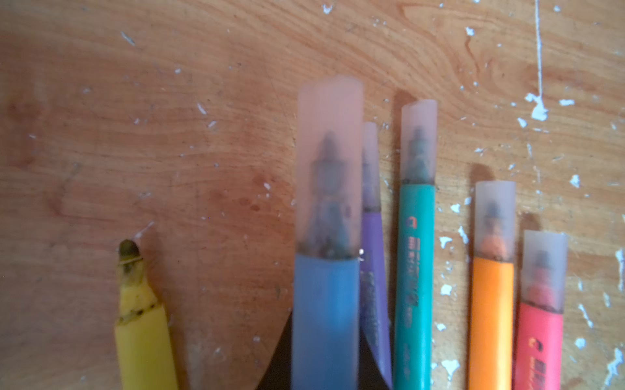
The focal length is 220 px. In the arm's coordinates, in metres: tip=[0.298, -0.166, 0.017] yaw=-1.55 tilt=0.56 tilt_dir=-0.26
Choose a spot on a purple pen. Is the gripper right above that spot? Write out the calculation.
Purple pen: at (374, 302)
Going straight down, the gripper lands at: (313, 308)
Gap right in the image: about 0.023 m
Gap up in the image: about 0.007 m
Image right, in the arm's axes = (cos(yaw), sin(yaw)) = (cos(-1.55), sin(-1.55)) = (0.021, -1.000)
Image up, in the arm's axes = (-sin(yaw), cos(yaw)) = (1.000, 0.021)
Move = gap right * image right + gap up * image up = 0.023 * (0.021, -1.000) + 0.007 * (1.000, 0.021) = (0.007, -0.023) m
New position = tip + move = (0.298, -0.166) + (0.007, -0.023) = (0.305, -0.189) m
Distance to move = sqrt(0.007^2 + (-0.023)^2) = 0.024 m
Lined up (within 0.02 m)? 0.024 >= 0.02, so no
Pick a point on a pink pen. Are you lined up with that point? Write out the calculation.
Pink pen: at (543, 272)
Going straight down, the gripper lands at: (313, 308)
Gap right in the image: about 0.115 m
Gap up in the image: about 0.012 m
Image right, in the arm's axes = (cos(yaw), sin(yaw)) = (cos(-1.55), sin(-1.55)) = (0.021, -1.000)
Image up, in the arm's axes = (-sin(yaw), cos(yaw)) = (1.000, 0.021)
Move = gap right * image right + gap up * image up = 0.115 * (0.021, -1.000) + 0.012 * (1.000, 0.021) = (0.014, -0.115) m
New position = tip + move = (0.298, -0.166) + (0.014, -0.115) = (0.312, -0.281) m
Distance to move = sqrt(0.014^2 + (-0.115)^2) = 0.116 m
Lined up (within 0.02 m)? 0.116 >= 0.02, so no
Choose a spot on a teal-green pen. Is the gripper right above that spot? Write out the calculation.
Teal-green pen: at (417, 171)
Going straight down, the gripper lands at: (313, 308)
Gap right in the image: about 0.044 m
Gap up in the image: about 0.058 m
Image right, in the arm's axes = (cos(yaw), sin(yaw)) = (cos(-1.55), sin(-1.55)) = (0.021, -1.000)
Image up, in the arm's axes = (-sin(yaw), cos(yaw)) = (1.000, 0.021)
Move = gap right * image right + gap up * image up = 0.044 * (0.021, -1.000) + 0.058 * (1.000, 0.021) = (0.059, -0.043) m
New position = tip + move = (0.298, -0.166) + (0.059, -0.043) = (0.357, -0.209) m
Distance to move = sqrt(0.059^2 + (-0.043)^2) = 0.073 m
Lined up (within 0.02 m)? 0.073 >= 0.02, so no
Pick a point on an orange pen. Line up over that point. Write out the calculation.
Orange pen: at (493, 267)
Going straight down, the gripper lands at: (313, 308)
Gap right in the image: about 0.084 m
Gap up in the image: about 0.016 m
Image right, in the arm's axes = (cos(yaw), sin(yaw)) = (cos(-1.55), sin(-1.55)) = (0.021, -1.000)
Image up, in the arm's axes = (-sin(yaw), cos(yaw)) = (1.000, 0.021)
Move = gap right * image right + gap up * image up = 0.084 * (0.021, -1.000) + 0.016 * (1.000, 0.021) = (0.018, -0.084) m
New position = tip + move = (0.298, -0.166) + (0.018, -0.084) = (0.316, -0.250) m
Distance to move = sqrt(0.018^2 + (-0.084)^2) = 0.086 m
Lined up to begin with (within 0.02 m)? 0.086 >= 0.02, so no
